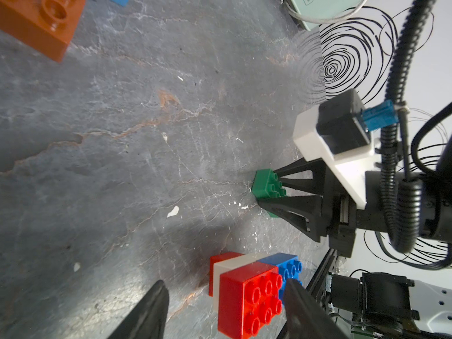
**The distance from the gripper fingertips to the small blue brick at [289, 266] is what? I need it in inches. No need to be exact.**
4 inches

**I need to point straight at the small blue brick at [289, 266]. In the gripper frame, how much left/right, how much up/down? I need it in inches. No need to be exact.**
2 inches to the right, then 2 inches down

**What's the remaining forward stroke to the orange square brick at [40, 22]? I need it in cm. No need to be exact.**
4 centimeters

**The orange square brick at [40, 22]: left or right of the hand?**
Left

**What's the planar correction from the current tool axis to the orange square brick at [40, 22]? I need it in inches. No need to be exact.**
3 inches to the left, then 4 inches up

